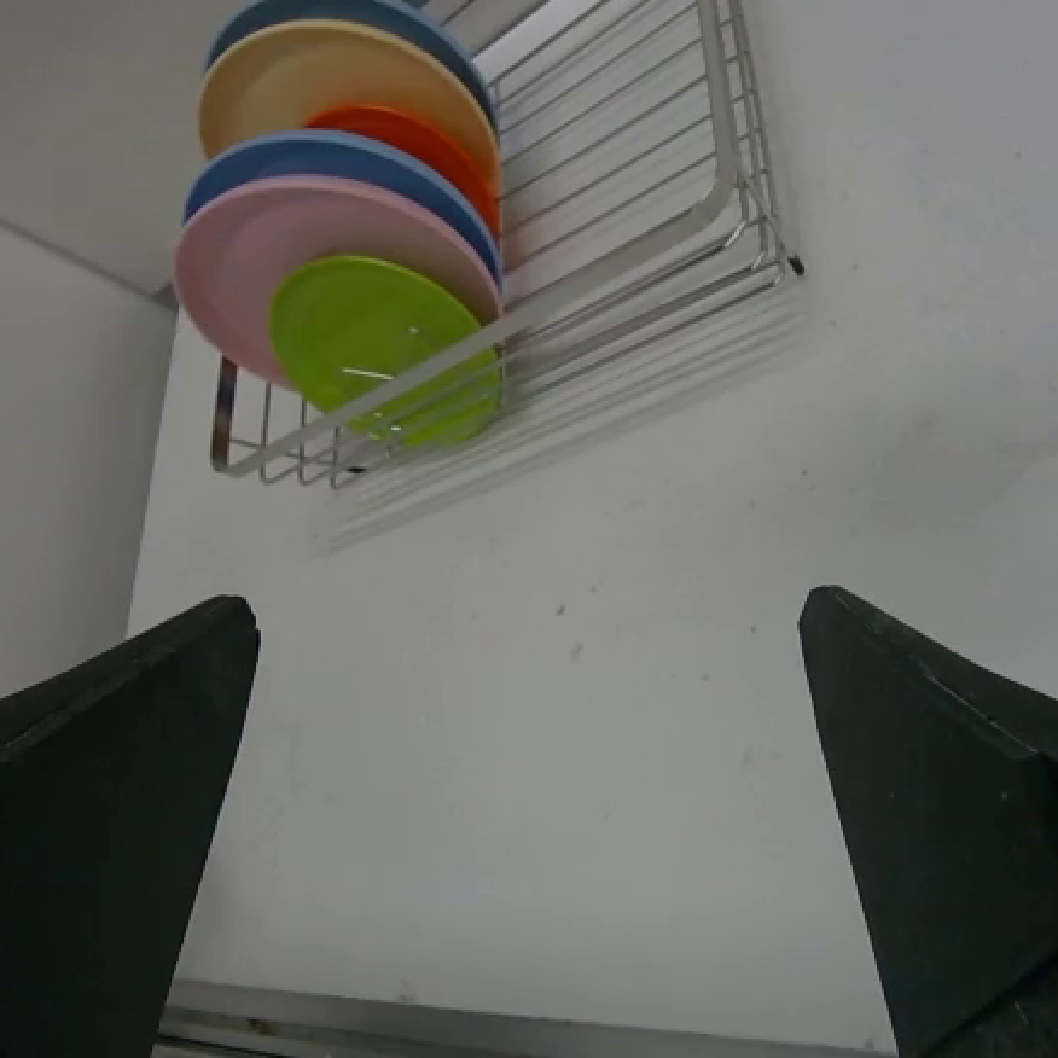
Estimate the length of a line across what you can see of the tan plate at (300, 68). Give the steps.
Actual span ≈ 17.0 cm
Opposite edges: (203, 81), (480, 107)
Span in pixels = √((480 - 203)² + (107 - 81)²) = 278 px
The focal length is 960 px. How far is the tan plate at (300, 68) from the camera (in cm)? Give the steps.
Distance = focal length · actual span / span in pixels = 960 · 17.0 / 278 = 58.7 cm
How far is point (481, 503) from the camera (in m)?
0.604
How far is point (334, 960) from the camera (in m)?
0.575
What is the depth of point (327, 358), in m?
0.598
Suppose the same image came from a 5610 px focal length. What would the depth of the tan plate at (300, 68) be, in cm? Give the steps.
Distance = focal length · actual span / span in pixels = 5610 · 17.0 / 278 = 343.1 cm
